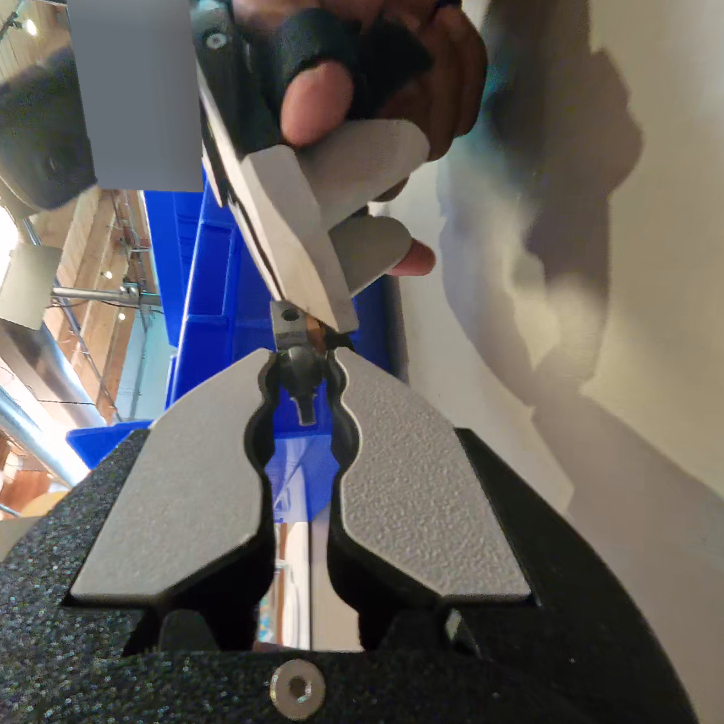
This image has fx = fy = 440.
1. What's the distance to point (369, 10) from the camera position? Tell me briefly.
In camera coordinates, point (369, 10) has a depth of 16.8 cm.
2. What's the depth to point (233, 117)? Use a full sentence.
In this image, the depth of point (233, 117) is roughly 12.5 cm.
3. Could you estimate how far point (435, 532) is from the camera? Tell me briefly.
The picture puts point (435, 532) at a depth of 7.3 cm.
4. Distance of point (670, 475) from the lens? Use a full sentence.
Relative to the camera, point (670, 475) sits at a depth of 10.9 cm.
